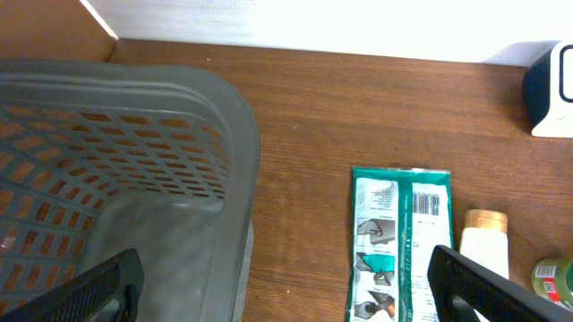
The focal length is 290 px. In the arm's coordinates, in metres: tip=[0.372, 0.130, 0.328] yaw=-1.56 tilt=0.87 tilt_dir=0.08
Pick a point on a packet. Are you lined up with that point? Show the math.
Packet: pixel (403, 197)
Spot straight below the gripper: (303, 281)
Error right in the image ≈ 0.147 m
Error up in the image ≈ 0.115 m
Image right, in the arm's axes = (cos(yaw), sin(yaw)) = (cos(-1.56), sin(-1.56)) = (0.011, -1.000)
Image up, in the arm's axes = (-sin(yaw), cos(yaw)) = (1.000, 0.011)
Move = error right × image right + error up × image up = 0.147 × (0.011, -1.000) + 0.115 × (1.000, 0.011) = (0.117, -0.146) m
New position = tip + move = (0.372, 0.130) + (0.117, -0.146) = (0.489, -0.016) m
Distance to move = √(0.117² + (-0.146)²) = 0.187 m
Lined up (within 0.02 m)? 0.187 ≥ 0.02, so no
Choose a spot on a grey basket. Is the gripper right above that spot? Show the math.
Grey basket: pixel (130, 139)
Spot straight below the gripper: (303, 281)
Error right in the image ≈ -0.158 m
Error up in the image ≈ 0.119 m
Image right, in the arm's axes = (cos(yaw), sin(yaw)) = (cos(-1.56), sin(-1.56)) = (0.011, -1.000)
Image up, in the arm's axes = (-sin(yaw), cos(yaw)) = (1.000, 0.011)
Move = error right × image right + error up × image up = -0.158 × (0.011, -1.000) + 0.119 × (1.000, 0.011) = (0.117, 0.159) m
New position = tip + move = (0.372, 0.130) + (0.117, 0.159) = (0.489, 0.289) m
Distance to move = √(0.117² + 0.159²) = 0.197 m
Lined up (within 0.02 m)? 0.197 ≥ 0.02, so no
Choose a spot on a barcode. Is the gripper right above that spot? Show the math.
Barcode: pixel (426, 200)
Spot straight below the gripper: (303, 281)
Error right in the image ≈ 0.179 m
Error up in the image ≈ 0.109 m
Image right, in the arm's axes = (cos(yaw), sin(yaw)) = (cos(-1.56), sin(-1.56)) = (0.011, -1.000)
Image up, in the arm's axes = (-sin(yaw), cos(yaw)) = (1.000, 0.011)
Move = error right × image right + error up × image up = 0.179 × (0.011, -1.000) + 0.109 × (1.000, 0.011) = (0.111, -0.178) m
New position = tip + move = (0.372, 0.130) + (0.111, -0.178) = (0.483, -0.048) m
Distance to move = √(0.111² + (-0.178)²) = 0.210 m
Lined up (within 0.02 m)? 0.210 ≥ 0.02, so no
